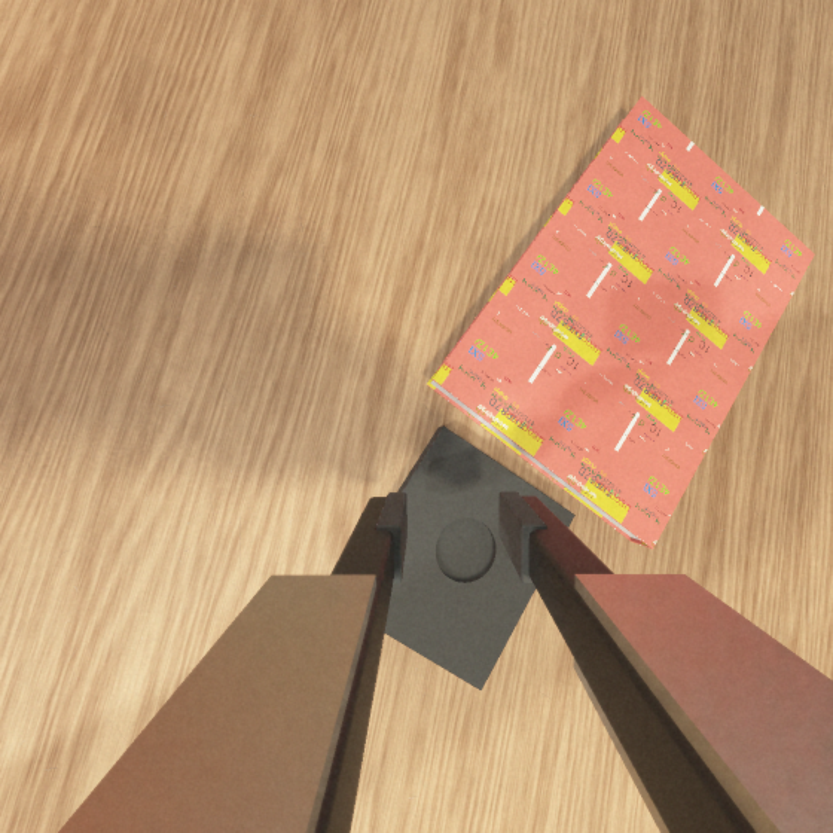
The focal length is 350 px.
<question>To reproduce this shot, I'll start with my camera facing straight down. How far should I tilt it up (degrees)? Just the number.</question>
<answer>11</answer>
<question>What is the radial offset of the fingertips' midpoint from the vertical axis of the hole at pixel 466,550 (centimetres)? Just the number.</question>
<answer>3</answer>
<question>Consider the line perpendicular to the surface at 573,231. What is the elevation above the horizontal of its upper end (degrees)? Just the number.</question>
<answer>90</answer>
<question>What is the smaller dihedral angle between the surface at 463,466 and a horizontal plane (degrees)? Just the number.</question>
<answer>0</answer>
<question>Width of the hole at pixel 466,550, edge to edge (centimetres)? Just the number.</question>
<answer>3</answer>
